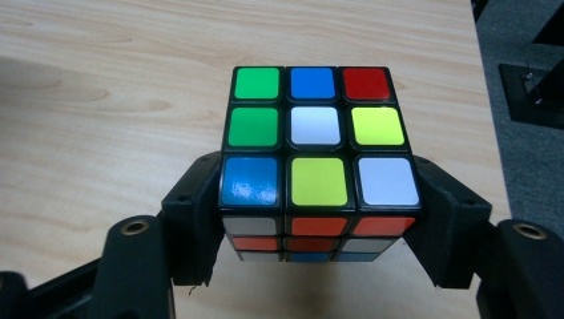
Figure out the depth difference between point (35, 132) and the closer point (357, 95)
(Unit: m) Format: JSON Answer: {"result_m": 0.104}
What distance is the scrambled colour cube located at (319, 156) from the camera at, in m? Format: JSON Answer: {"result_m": 0.079}
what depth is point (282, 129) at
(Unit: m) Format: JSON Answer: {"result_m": 0.083}
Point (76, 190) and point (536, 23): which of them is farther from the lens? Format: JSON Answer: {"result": "point (536, 23)"}
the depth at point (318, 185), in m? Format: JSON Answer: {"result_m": 0.075}
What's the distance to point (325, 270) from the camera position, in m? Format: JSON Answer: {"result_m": 0.146}
